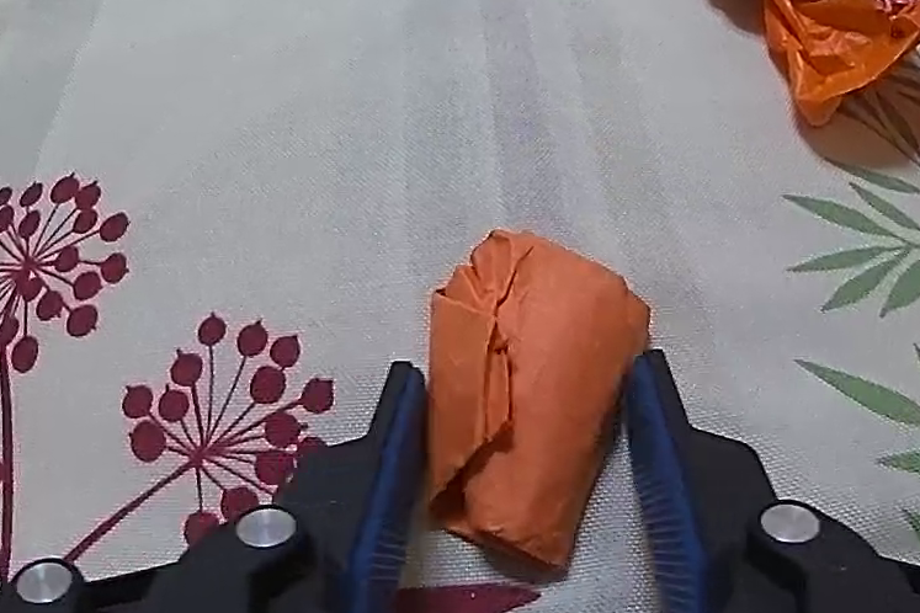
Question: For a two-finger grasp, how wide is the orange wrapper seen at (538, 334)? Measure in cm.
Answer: About 3 cm

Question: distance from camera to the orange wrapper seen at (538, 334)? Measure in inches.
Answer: About 5 in

